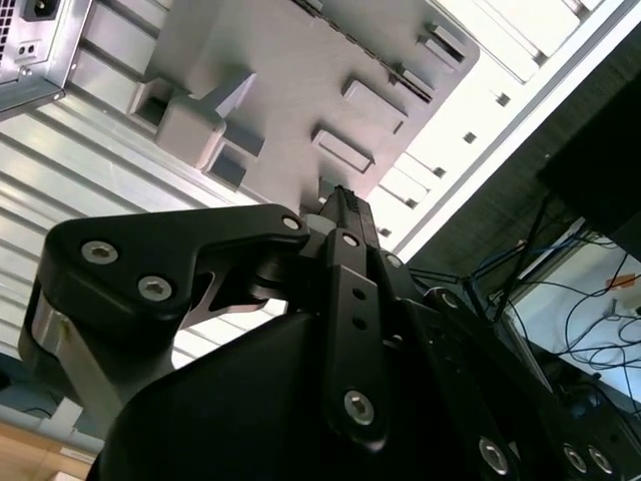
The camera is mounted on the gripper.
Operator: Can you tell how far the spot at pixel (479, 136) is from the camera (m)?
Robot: 0.352 m
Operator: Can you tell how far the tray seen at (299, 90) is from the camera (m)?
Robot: 0.326 m
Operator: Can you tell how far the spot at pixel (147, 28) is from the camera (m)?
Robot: 0.310 m
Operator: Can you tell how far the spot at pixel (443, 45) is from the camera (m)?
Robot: 0.293 m
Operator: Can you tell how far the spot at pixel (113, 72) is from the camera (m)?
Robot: 0.326 m
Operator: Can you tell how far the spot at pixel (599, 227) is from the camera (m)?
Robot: 0.997 m
